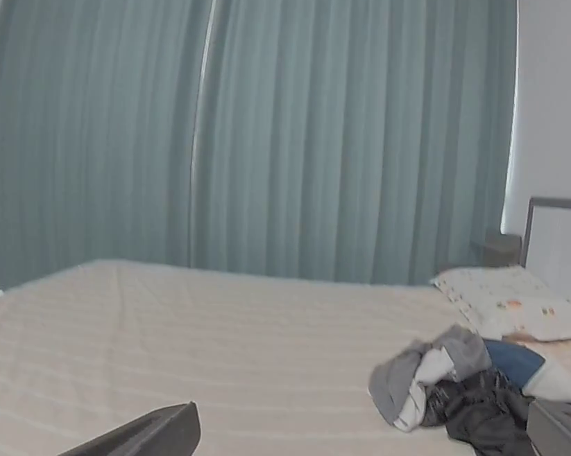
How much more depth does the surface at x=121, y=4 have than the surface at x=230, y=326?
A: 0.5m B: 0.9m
B

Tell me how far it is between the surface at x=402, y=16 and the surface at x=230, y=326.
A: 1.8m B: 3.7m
A

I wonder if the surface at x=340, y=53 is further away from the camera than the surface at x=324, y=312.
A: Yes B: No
A

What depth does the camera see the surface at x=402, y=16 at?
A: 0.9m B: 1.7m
B

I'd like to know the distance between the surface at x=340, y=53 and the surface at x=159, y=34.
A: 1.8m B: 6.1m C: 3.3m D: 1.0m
D

